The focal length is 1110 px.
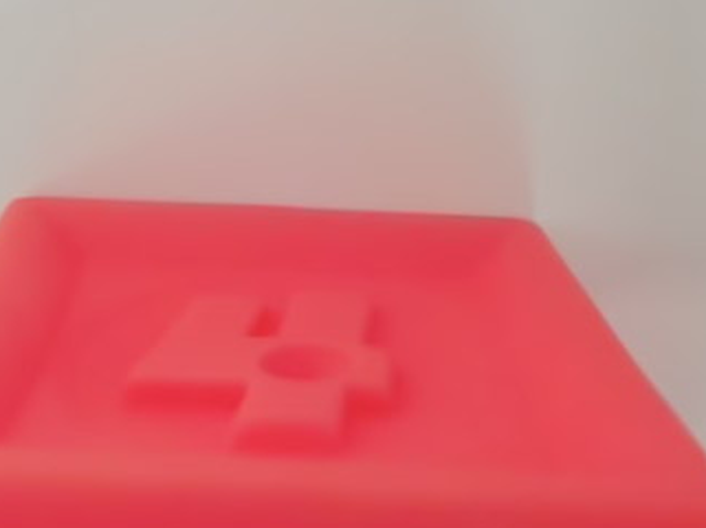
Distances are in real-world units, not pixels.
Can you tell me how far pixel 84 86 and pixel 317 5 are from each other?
2.4 centimetres

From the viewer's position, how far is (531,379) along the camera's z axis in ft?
0.273

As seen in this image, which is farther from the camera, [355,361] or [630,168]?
[630,168]

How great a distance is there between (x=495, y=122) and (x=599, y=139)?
0.011 metres

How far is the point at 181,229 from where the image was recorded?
4.13 inches

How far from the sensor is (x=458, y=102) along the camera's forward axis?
107mm

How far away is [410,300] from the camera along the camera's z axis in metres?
0.098

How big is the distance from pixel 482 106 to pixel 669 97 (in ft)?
0.060

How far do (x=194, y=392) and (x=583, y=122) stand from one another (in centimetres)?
5.2

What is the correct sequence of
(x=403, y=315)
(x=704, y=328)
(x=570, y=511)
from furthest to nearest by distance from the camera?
(x=704, y=328)
(x=403, y=315)
(x=570, y=511)

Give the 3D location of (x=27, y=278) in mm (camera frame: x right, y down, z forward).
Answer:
(-28, 1, 92)

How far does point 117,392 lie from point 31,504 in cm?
1.5

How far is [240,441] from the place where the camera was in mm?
71

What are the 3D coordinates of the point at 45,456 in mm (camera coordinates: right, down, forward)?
(-19, 12, 66)

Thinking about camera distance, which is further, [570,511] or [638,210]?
[638,210]

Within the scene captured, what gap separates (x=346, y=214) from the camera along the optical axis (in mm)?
110

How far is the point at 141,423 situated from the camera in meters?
0.075

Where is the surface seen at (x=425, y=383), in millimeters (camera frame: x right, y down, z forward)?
(5, 9, 82)

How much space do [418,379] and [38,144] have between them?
0.156ft

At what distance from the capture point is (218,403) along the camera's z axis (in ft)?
0.253

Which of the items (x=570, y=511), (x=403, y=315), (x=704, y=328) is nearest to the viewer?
(x=570, y=511)

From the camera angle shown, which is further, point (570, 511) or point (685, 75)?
point (685, 75)

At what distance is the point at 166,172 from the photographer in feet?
0.353
